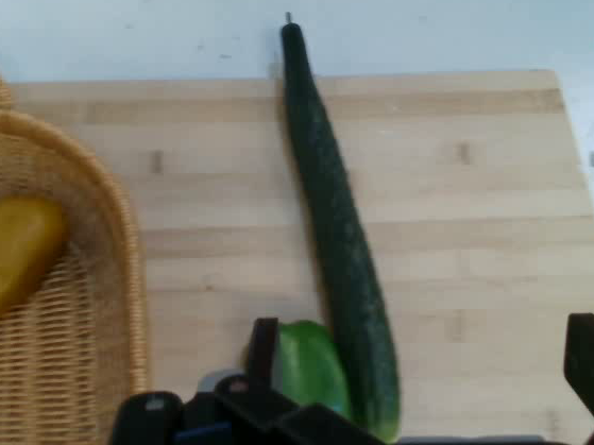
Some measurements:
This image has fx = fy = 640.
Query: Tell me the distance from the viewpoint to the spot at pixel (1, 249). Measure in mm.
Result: Close to 415 mm.
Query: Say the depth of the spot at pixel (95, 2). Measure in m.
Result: Somewhere near 0.594 m.
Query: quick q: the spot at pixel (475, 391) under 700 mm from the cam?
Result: Yes
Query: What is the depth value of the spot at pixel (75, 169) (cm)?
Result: I'd estimate 44.9 cm.
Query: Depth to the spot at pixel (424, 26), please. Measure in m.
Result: The camera is 0.586 m from the spot at pixel (424, 26).
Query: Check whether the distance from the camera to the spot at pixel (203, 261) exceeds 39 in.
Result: No
